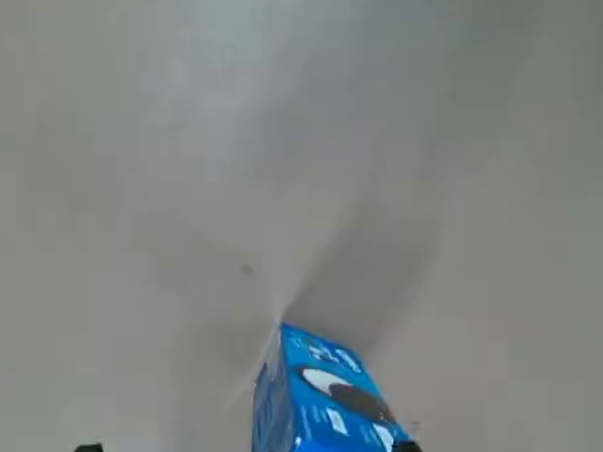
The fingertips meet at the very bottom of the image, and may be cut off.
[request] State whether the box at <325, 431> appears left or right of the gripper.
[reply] Right.
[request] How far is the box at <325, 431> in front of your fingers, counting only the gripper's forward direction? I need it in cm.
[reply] Approximately 4.3cm.
